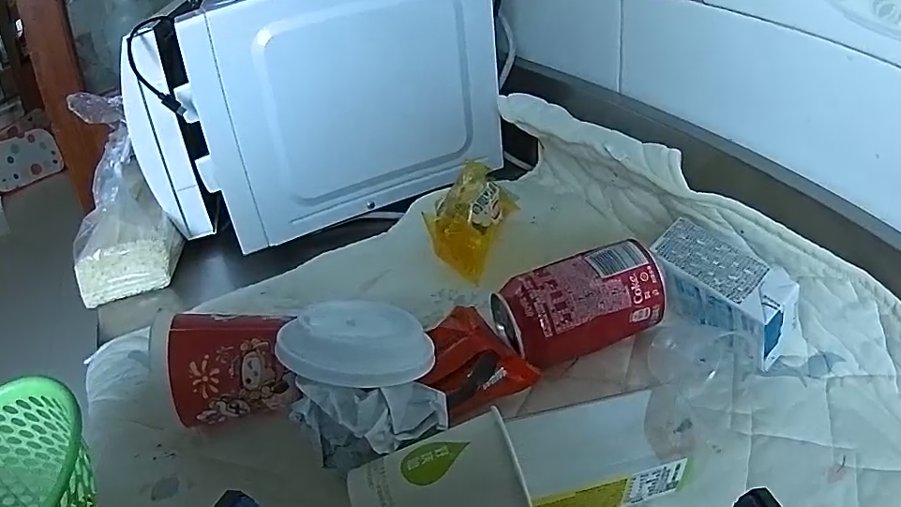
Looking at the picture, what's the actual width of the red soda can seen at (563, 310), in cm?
My estimate is 6.6 centimetres.

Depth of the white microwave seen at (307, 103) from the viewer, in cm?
Close to 47.0 centimetres.

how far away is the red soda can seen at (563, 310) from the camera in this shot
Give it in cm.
About 36.7 centimetres from the camera.

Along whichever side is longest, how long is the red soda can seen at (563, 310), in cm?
It's about 11.5 centimetres long.

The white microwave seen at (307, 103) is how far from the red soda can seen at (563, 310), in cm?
I'd say 30.3 centimetres.

